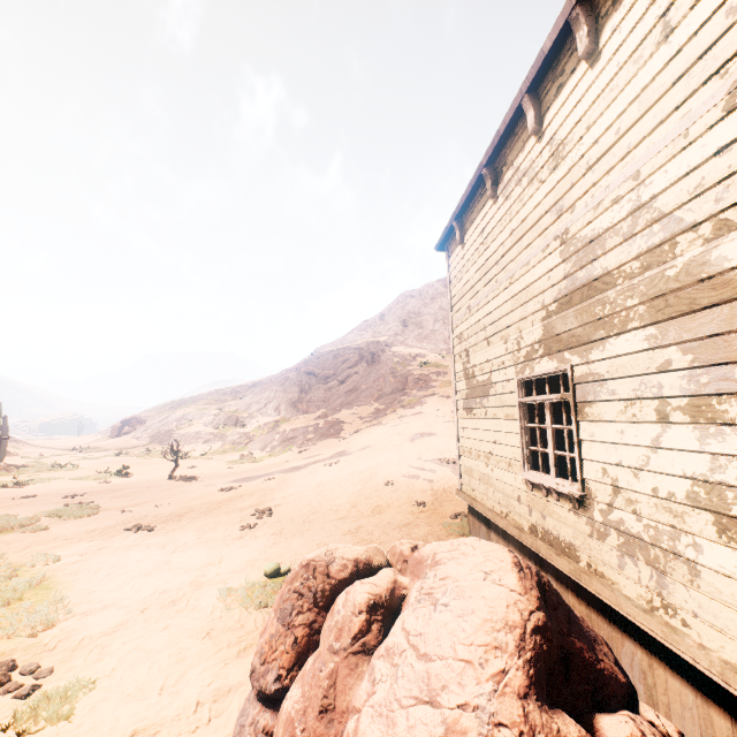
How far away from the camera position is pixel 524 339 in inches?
216

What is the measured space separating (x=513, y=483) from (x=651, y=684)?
276 centimetres

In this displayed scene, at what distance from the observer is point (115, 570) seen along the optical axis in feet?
23.3

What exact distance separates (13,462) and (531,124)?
36.5 m

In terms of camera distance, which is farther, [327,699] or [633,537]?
[633,537]

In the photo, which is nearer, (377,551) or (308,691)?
(308,691)

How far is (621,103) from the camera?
11.6 feet

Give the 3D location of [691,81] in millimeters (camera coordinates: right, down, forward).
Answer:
(2476, -2202, 2824)

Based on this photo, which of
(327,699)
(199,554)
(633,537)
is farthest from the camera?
(199,554)

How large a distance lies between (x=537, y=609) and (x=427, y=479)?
37.1 feet

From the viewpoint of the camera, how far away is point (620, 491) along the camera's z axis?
3648mm

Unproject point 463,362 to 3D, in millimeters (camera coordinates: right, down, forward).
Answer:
(2135, -142, 8281)

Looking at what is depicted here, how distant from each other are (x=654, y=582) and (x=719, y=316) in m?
2.34

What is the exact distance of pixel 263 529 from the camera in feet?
31.2

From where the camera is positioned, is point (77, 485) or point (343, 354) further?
point (343, 354)

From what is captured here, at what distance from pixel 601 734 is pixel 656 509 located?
180cm

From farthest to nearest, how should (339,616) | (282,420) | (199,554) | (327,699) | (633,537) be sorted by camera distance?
(282,420), (199,554), (633,537), (339,616), (327,699)

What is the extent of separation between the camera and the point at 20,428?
79.1 m

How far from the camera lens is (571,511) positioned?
4.44 metres

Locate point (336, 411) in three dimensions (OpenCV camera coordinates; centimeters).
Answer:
(-253, 346, 2948)

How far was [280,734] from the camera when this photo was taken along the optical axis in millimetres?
2594

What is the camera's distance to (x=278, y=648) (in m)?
3.16

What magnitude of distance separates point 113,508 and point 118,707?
9.87m
